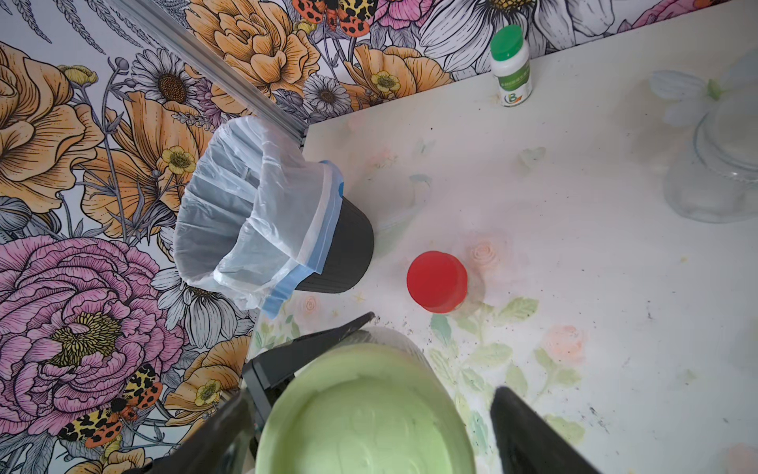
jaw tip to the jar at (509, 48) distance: 18 inches
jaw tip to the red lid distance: 9 inches
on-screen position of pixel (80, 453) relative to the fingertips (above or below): below
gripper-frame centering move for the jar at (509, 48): 7 inches right, then 6 inches up
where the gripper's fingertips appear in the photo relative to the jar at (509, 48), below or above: below
